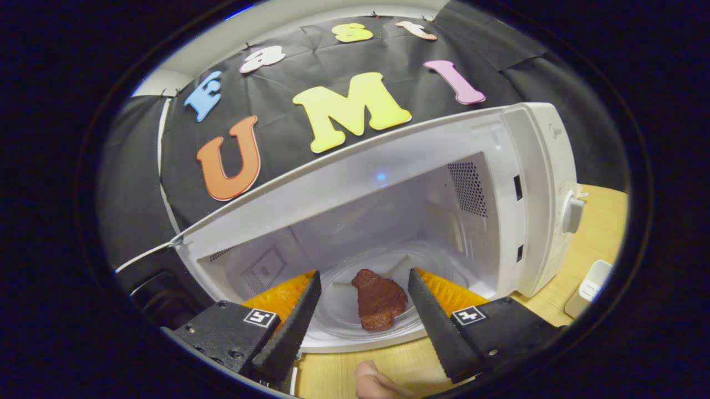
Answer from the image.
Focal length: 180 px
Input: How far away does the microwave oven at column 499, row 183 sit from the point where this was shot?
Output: 11.3 cm
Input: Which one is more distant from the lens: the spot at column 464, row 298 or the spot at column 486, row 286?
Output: the spot at column 486, row 286
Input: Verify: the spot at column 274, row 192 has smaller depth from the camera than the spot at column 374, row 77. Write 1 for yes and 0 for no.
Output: 1
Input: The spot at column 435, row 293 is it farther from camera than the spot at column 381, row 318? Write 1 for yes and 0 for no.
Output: 0
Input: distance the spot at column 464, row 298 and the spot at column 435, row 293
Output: 2.2 cm
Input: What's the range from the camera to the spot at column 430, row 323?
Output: 7.8 cm
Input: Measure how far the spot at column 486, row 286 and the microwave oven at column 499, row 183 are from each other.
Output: 15.4 cm
